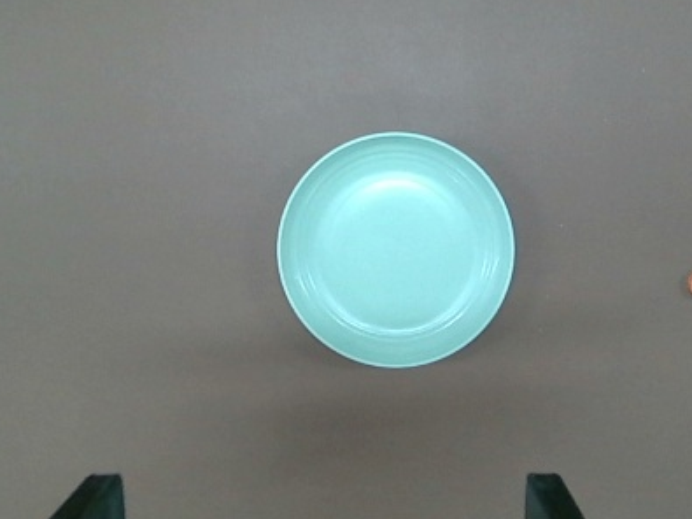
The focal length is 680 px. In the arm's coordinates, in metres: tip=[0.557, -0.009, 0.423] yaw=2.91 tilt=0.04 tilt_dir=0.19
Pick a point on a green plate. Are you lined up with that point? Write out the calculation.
Green plate: at (396, 249)
Where the gripper would land: (378, 252)
Error right in the image ~ 0.016 m
Error up in the image ~ 0.002 m
Image right, in the arm's axes = (cos(yaw), sin(yaw)) = (cos(2.91), sin(2.91)) = (-0.973, 0.230)
Image up, in the arm's axes = (-sin(yaw), cos(yaw)) = (-0.230, -0.973)
Move = error right * image right + error up * image up = 0.016 * (-0.973, 0.230) + 0.002 * (-0.230, -0.973) = (-0.016, 0.002) m
Goal = tip + move = (0.557, -0.009) + (-0.016, 0.002) = (0.541, -0.007) m
Distance to move = sqrt((-0.016)**2 + 0.002**2) = 0.016 m
Lined up (within 0.02 m)? 0.016 < 0.02, so yes
